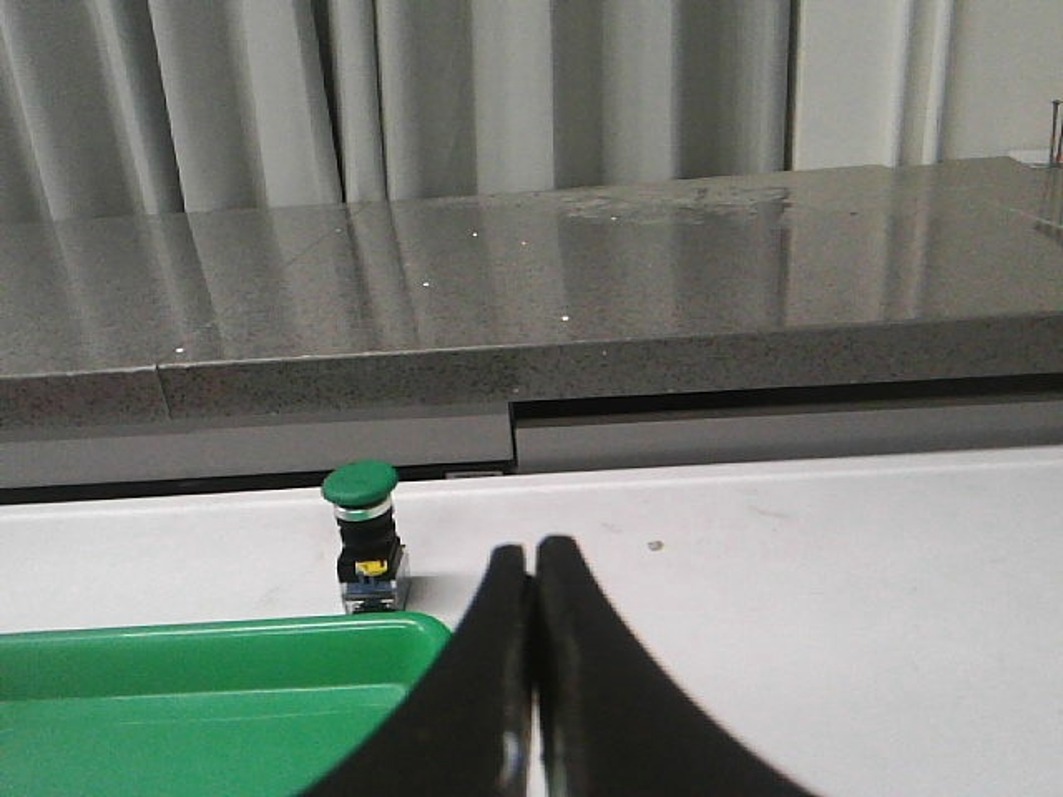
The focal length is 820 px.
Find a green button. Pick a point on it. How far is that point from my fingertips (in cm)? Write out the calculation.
Where the fingertips would meet: at (547, 603), depth ≈ 11.7 cm
Green button: at (362, 482), depth ≈ 41.4 cm
Forward = object depth − fingertip depth = 41.4 − 11.7 = 29.7 cm
Right of the fingertips ≈ -8.6 cm
Down from the fingertips ≈ 2.0 cm
Straight-line distance = √(forward² + right² + down²) = √(29.7² + (-8.6)² + 2.0²) = 31.0 cm
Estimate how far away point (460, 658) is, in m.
0.082
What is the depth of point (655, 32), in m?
1.031
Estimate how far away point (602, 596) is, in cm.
9.3
